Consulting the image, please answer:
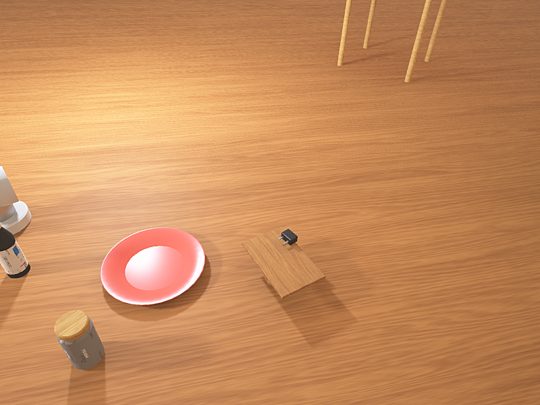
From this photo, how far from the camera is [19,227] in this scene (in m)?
1.015

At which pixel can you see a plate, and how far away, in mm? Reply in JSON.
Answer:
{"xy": [152, 266], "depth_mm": 941}

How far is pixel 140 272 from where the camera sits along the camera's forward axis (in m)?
0.925

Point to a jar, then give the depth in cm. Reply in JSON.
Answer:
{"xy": [79, 339], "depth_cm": 68.1}

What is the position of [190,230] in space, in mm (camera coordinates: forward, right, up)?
(1050, -222, -78)

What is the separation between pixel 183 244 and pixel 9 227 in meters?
0.459

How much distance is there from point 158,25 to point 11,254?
217.2 cm

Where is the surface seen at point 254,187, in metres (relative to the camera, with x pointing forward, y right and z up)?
(1.209, -0.049, 0.046)

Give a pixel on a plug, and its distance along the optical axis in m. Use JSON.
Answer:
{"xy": [289, 237], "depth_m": 0.927}

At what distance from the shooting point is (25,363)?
0.746 metres

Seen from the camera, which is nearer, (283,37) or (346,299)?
(346,299)

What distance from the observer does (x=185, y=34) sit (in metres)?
2.443

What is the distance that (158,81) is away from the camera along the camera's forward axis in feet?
6.036

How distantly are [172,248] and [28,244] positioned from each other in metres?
0.379

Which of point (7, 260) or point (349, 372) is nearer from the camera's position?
point (349, 372)

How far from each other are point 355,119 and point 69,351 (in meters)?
1.318

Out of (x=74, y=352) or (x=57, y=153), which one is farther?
(x=57, y=153)

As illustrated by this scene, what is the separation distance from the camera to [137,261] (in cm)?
95.2

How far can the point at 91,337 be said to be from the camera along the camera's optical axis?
70.4 cm

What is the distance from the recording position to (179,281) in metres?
0.905
